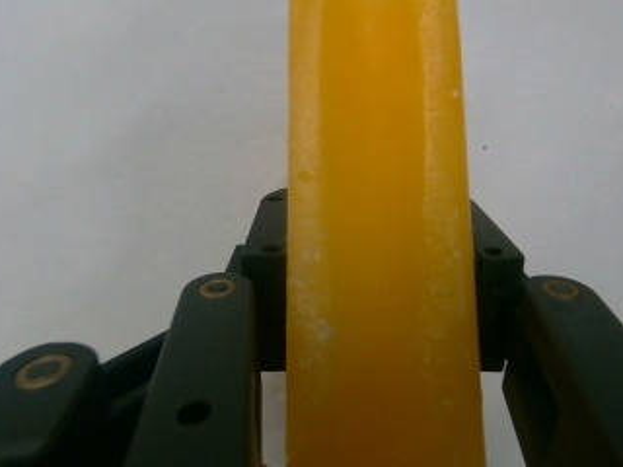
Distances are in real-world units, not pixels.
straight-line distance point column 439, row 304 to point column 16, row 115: 0.147 meters.
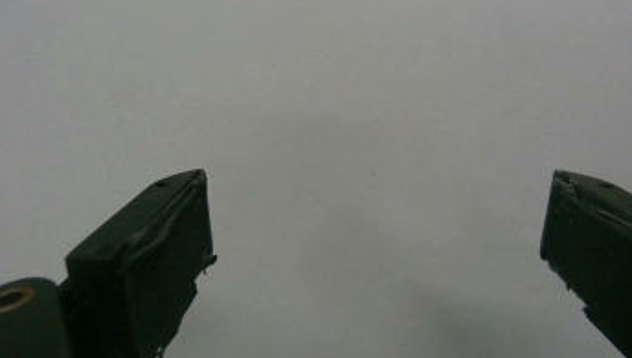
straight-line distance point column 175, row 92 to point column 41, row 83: 0.064 meters.
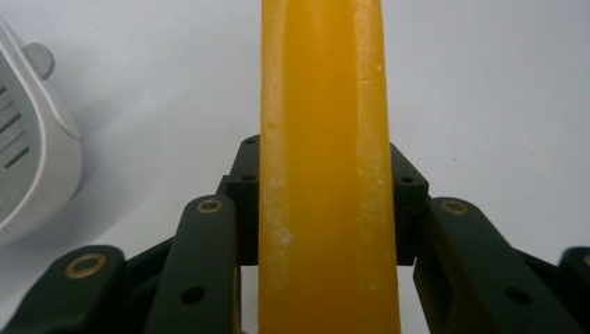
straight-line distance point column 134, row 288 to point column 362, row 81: 0.072 meters.
